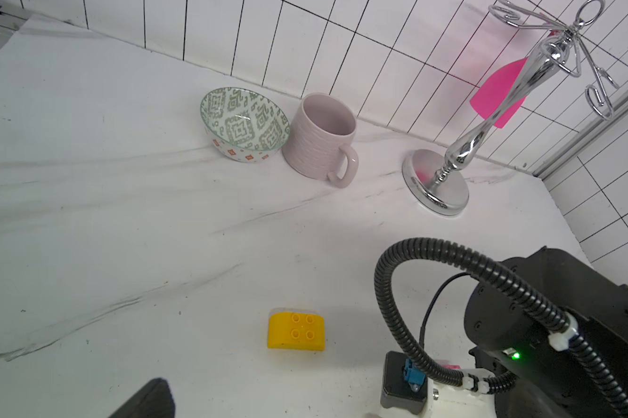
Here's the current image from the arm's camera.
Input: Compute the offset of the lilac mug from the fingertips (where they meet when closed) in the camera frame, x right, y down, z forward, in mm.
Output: (-38, -140, 357)
